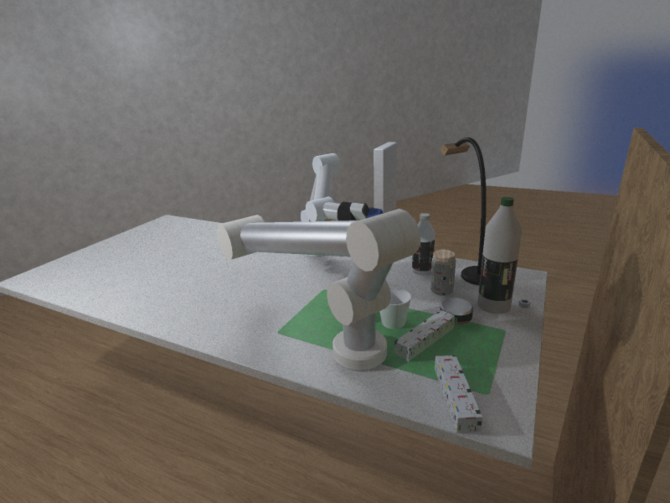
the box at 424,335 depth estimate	99.7 cm
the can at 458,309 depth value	109.9 cm
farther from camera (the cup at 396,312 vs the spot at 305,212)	the spot at 305,212
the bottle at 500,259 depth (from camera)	107.4 cm
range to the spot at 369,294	88.1 cm
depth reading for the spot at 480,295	115.8 cm
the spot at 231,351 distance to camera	103.8 cm
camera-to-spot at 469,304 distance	111.9 cm
